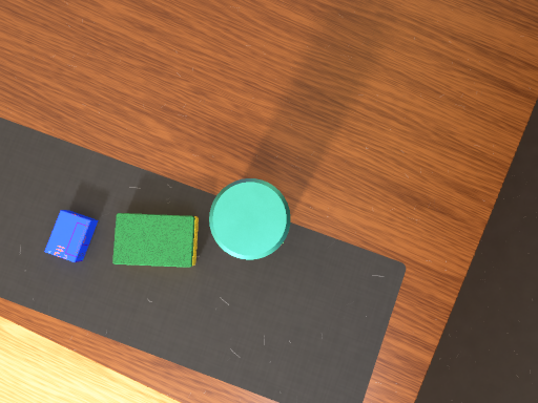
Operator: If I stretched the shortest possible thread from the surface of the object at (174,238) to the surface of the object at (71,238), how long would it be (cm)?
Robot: 3.3 centimeters
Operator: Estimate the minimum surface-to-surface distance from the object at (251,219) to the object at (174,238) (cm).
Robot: 3.3 centimeters
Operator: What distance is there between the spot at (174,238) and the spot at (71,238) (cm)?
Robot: 12.4 centimeters
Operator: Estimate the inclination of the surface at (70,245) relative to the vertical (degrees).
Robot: 90 deg
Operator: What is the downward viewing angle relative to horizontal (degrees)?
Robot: 86 deg
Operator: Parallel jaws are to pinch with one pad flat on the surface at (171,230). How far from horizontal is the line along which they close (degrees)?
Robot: 90 deg
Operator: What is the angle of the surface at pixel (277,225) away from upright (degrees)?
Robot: 90 deg
